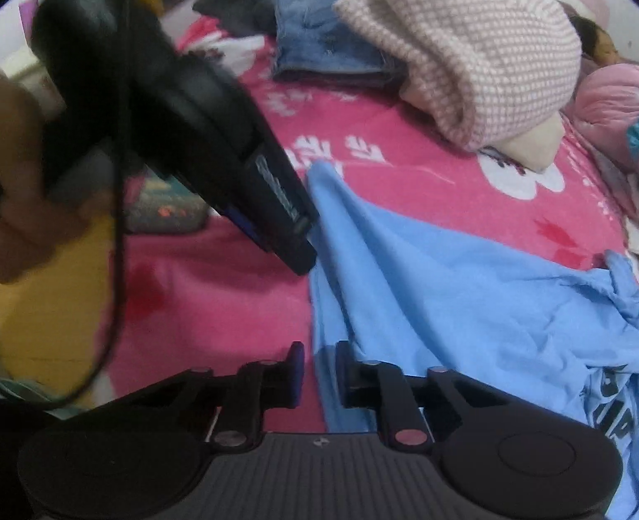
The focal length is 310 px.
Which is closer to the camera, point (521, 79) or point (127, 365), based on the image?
point (127, 365)

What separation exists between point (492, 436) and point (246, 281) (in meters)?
0.17

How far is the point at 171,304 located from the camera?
0.593ft

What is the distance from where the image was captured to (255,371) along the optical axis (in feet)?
0.28

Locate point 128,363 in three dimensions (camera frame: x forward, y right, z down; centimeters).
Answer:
(16.0, -12.1, 6.3)

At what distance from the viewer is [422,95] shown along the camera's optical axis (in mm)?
281

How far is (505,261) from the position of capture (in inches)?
7.71

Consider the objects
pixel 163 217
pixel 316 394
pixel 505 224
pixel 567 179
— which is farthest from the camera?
pixel 567 179

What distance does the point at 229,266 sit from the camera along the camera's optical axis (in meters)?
0.20

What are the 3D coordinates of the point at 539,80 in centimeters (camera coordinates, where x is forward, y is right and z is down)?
(24.3, 25.1, -21.1)

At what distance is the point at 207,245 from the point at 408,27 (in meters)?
0.28

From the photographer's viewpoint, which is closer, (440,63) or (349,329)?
(349,329)

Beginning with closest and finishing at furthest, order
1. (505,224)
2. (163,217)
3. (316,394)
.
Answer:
1. (316,394)
2. (163,217)
3. (505,224)

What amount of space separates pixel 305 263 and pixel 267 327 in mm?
45

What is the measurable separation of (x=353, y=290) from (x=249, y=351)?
2.74 inches

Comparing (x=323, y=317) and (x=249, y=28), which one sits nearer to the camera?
(x=323, y=317)

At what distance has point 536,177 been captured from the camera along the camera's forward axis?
0.33 meters

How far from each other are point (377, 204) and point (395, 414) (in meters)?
0.20

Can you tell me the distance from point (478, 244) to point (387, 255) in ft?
0.26

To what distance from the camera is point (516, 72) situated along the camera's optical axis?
0.24 m

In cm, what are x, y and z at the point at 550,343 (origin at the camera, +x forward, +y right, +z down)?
(17.1, 16.6, 5.7)

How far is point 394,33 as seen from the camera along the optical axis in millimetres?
252

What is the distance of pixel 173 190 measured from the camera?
219mm
